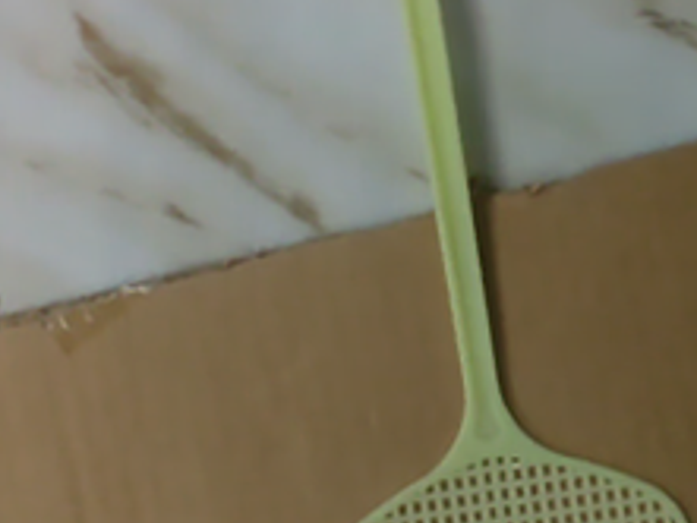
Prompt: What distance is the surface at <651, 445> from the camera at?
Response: From where the picture was taken, the surface at <651, 445> is about 41.4 centimetres away.

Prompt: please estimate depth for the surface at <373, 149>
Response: From where the picture was taken, the surface at <373, 149> is about 43.0 centimetres away.

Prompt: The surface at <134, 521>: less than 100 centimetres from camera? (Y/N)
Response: Y

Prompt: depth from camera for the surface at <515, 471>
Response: The surface at <515, 471> is at a depth of 41.7 centimetres.

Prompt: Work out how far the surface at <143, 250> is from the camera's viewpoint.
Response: The surface at <143, 250> has a depth from the camera of 43.5 centimetres.

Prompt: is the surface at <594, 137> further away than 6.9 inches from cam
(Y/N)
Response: Y

